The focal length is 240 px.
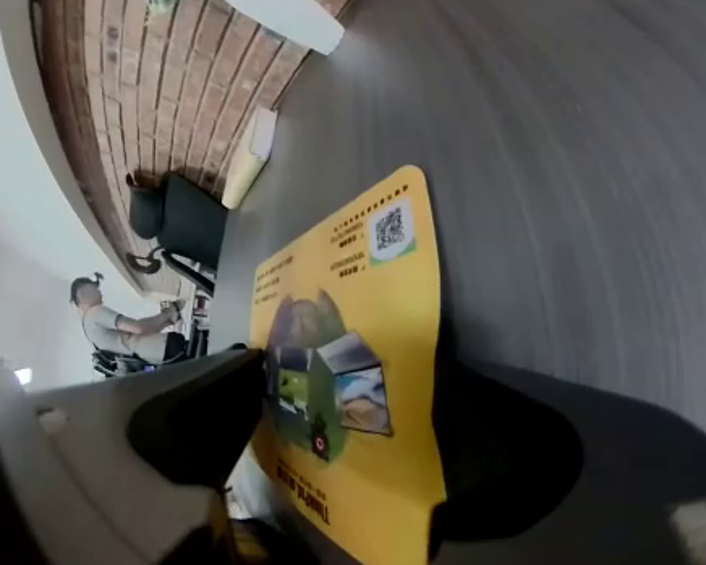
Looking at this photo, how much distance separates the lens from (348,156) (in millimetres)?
192

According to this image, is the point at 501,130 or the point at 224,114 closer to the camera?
the point at 501,130

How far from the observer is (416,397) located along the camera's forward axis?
11.4 centimetres

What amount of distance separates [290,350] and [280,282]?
77mm

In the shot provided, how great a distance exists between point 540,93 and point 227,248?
2.234 ft

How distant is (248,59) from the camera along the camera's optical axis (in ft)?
1.198

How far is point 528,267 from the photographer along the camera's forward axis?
0.268 feet

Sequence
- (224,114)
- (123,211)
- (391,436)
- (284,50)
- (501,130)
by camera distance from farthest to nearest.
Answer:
(123,211)
(224,114)
(284,50)
(391,436)
(501,130)

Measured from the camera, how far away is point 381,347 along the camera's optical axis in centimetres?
13.6

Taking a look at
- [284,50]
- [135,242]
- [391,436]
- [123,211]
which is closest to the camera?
[391,436]

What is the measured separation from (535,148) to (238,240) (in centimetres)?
53.7

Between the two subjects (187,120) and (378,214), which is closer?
(378,214)

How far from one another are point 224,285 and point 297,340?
0.433m

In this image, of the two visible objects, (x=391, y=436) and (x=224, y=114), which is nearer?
(x=391, y=436)

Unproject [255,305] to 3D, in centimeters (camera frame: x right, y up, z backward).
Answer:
(-13.4, -3.4, -32.7)

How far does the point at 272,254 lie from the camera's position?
1.000 ft

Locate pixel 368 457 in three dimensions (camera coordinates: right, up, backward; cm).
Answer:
(0.9, -10.2, -13.1)

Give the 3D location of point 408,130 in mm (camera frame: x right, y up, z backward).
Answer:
(38, 99, -138)

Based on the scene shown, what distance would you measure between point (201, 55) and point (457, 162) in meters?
0.618

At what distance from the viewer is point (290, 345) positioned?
22.4 centimetres

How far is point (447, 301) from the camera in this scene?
109 millimetres

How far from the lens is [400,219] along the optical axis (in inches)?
5.32

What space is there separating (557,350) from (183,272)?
4.297ft
